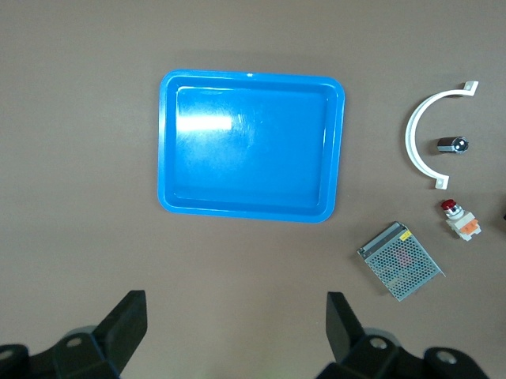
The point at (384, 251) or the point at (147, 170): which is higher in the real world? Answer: the point at (384, 251)
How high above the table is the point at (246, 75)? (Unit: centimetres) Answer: 3 centimeters
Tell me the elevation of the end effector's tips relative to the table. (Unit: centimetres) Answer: 44 centimeters
